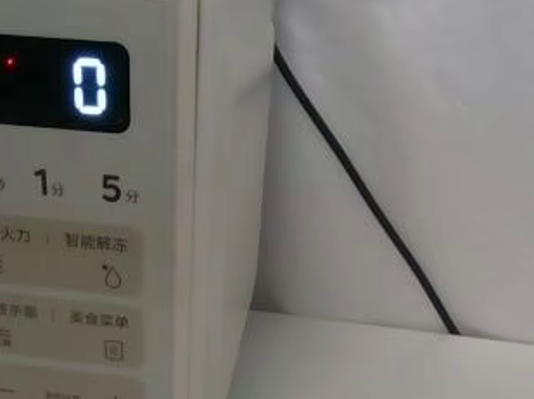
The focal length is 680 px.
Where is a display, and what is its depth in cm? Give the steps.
Position in the image: (4, 78)
Endpoints: (31, 125), (37, 37)
Size in the image = √((37 - 31)² + (125 - 37)²) = 88 px
Physical size ≈ 2.3 cm
Distance = focal length · physical size / size in the image = 680 · 2.3 / 88 = 17.8 cm
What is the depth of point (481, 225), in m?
0.481
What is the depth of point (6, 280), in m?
0.213
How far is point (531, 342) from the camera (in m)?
0.517
